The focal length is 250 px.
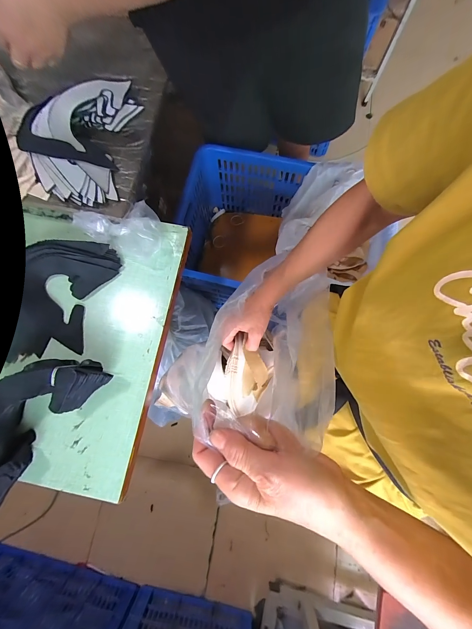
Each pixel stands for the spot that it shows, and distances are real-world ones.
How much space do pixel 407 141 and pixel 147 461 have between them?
128.4 centimetres

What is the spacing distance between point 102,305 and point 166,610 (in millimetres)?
1195

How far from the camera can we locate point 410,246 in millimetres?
198

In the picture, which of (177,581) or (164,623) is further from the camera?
(177,581)

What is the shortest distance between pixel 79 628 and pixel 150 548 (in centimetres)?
27.3

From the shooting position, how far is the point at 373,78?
1348mm

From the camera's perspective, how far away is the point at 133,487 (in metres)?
1.070

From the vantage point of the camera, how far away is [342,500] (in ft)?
0.575

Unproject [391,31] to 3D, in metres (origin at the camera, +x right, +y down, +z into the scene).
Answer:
(0.715, -1.307, 1.170)

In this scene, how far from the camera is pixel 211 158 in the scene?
2.538 ft

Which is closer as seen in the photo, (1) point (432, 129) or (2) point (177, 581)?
(1) point (432, 129)

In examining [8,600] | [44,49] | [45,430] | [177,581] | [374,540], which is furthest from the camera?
[177,581]

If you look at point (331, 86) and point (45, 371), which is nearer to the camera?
point (45, 371)

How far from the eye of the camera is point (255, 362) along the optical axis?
1.525 feet

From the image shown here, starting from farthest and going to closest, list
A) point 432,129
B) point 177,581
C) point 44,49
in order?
point 177,581 → point 44,49 → point 432,129

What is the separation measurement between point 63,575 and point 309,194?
5.373 ft

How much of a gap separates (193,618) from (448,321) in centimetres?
138.4

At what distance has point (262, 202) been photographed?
3.036 feet

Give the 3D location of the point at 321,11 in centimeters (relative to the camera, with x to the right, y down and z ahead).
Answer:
(18.7, -66.6, 55.7)

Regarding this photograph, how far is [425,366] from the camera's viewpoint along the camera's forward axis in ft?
0.570

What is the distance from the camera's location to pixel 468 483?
14.8 centimetres

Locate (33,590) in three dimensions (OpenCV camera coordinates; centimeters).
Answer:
(-71.4, 97.4, 89.5)

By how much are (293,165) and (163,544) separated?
148.2cm
